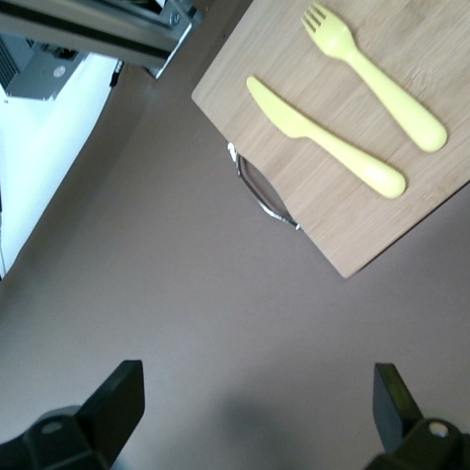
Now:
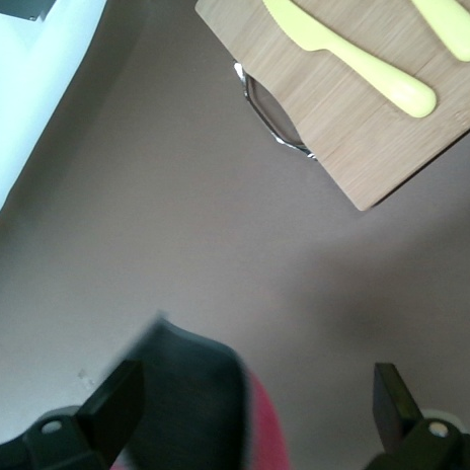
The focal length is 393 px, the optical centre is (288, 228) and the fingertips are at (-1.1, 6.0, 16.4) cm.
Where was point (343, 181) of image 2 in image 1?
[328, 251]
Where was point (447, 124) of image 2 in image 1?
[416, 203]
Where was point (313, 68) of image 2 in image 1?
[297, 151]
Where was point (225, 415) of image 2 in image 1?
out of view
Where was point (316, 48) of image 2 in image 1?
[299, 135]
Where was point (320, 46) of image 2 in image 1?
[302, 134]
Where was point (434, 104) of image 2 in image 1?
[403, 187]
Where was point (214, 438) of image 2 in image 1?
out of view
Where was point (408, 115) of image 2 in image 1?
[382, 196]
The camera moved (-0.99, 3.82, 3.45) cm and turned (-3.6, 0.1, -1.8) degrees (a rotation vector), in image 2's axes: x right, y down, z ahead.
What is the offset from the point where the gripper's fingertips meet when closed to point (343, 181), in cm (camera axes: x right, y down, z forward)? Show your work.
Match in image 1: (328, 251)
Lens distortion: small
With the camera's turn undone = (328, 251) rotated by (3.6, -0.1, 1.8) degrees = (327, 228)
Parallax in y = 228 - 181 = 47 px
Pixels from centre = 228 - 228 = 0 px
Depth = (focal length × move down - pixels from centre × move ahead) / parallax = (393 × 3.82 - 0 × 3.45) / 47 = (1501.26 - 0) / 47 = 1501.26 / 47 = 31.9 cm
Right of the camera = (x - centre x) × depth / focal length = (343 - 288) × 31.9 / 393 = 4.5 cm
Down from the camera = (y - centre y) × depth / focal length = (181 - 228) × 31.9 / 393 = -3.8 cm
Offset = (right, down, depth) - fingertips = (4.5, -3.8, 31.9) - (-1.1, 6.0, 16.4) = (5.6, -9.8, 15.5) cm
If I closed now, would that point be between the fingertips? no
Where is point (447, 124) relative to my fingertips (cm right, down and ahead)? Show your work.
Match in image 1: (416, 203)
Lens distortion: small
With the camera's turn undone = (416, 203) rotated by (3.6, -0.1, 1.8) degrees = (417, 182)
Parallax in y = 182 - 124 = 58 px
Pixels from centre = 182 - 228 = -46 px
Depth = (focal length × move down - pixels from centre × move ahead) / parallax = (393 × 3.82 - (-46) × 3.45) / 58 = (1501.26 - (-158.7)) / 58 = 1659.96 / 58 = 28.6 cm
Right of the camera ≈ 11.7 cm
Down from the camera ≈ -7.7 cm
Offset = (right, down, depth) - fingertips = (11.7, -7.7, 28.6) - (-1.1, 6.0, 16.4) = (12.8, -13.7, 12.2) cm
If I closed now, would that point be between the fingertips? no
